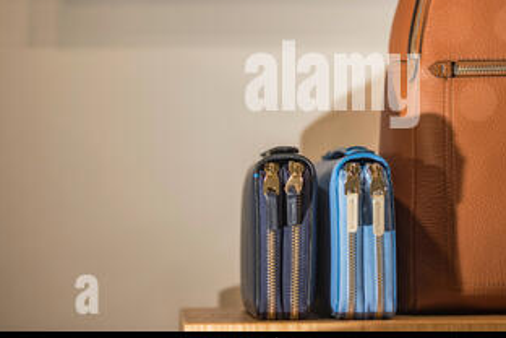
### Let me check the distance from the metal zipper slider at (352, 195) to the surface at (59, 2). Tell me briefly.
Somewhere around 51.8 cm.

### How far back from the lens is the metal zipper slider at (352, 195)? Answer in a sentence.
Its depth is about 91.9 cm.

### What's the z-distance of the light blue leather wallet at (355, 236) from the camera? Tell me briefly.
Estimated at 92.0 cm.

